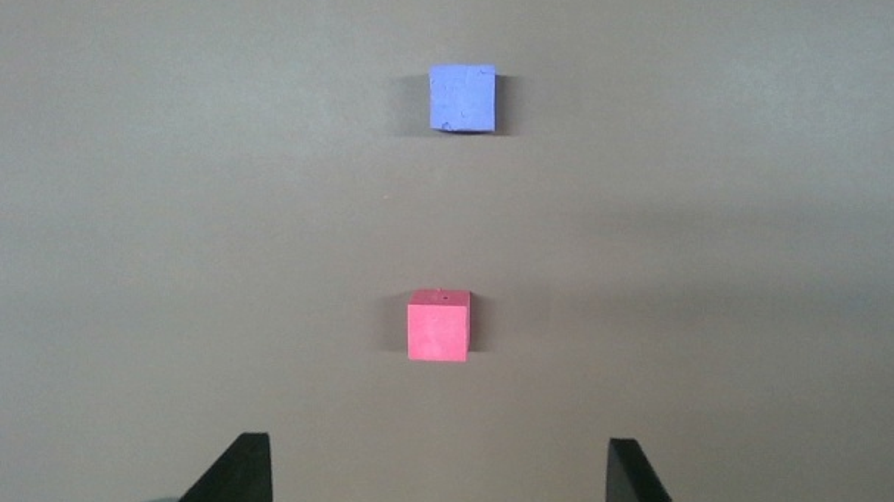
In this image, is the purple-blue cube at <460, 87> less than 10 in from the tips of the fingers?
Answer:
No
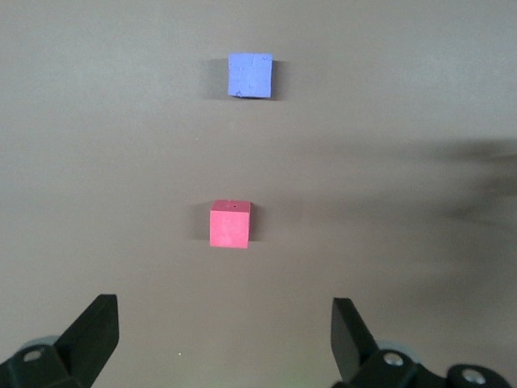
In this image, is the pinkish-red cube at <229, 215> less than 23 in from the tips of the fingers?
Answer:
Yes
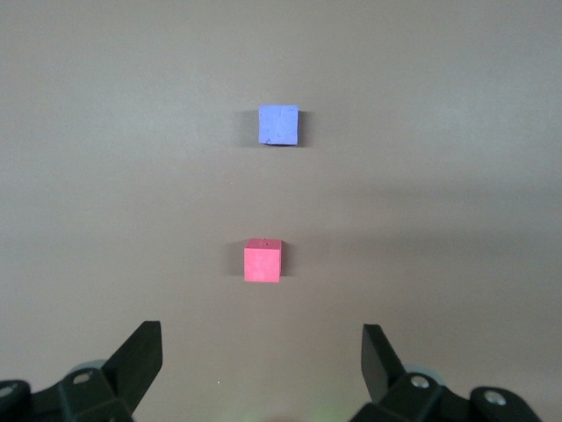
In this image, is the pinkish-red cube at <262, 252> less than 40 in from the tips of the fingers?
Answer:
Yes
